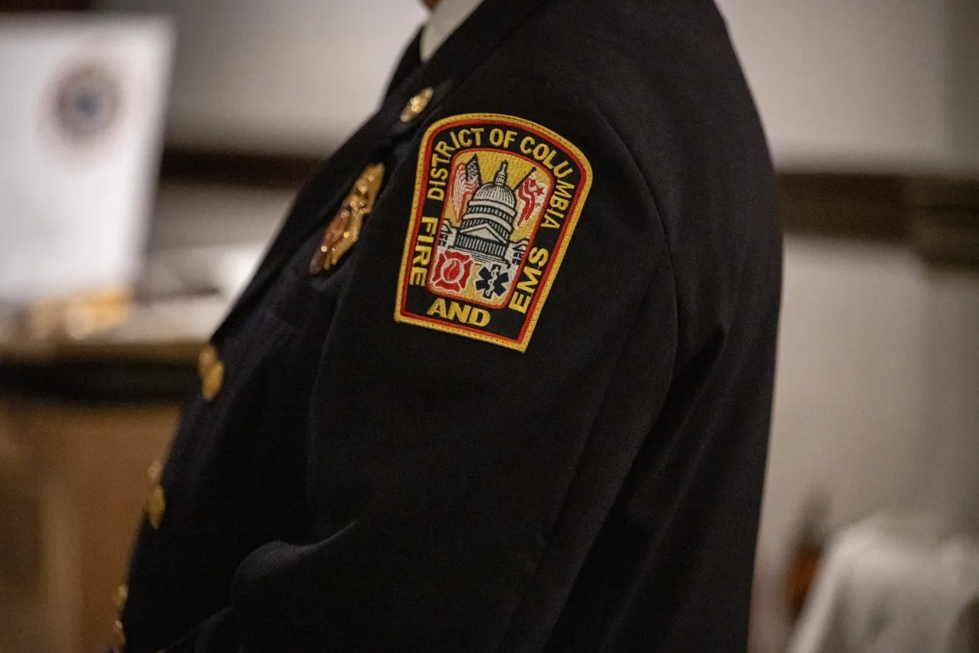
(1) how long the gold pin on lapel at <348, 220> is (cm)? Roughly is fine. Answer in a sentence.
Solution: The object referred to as the gold pin on lapel at <348, 220> is roughly 7 centimeters long.
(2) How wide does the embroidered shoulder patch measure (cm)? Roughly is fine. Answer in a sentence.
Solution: The real width of the embroidered shoulder patch is roughly 10 centimeters.
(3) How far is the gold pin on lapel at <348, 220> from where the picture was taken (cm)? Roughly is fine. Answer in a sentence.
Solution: Relative to the camera, the gold pin on lapel at <348, 220> sits at a depth of 74 centimeters.
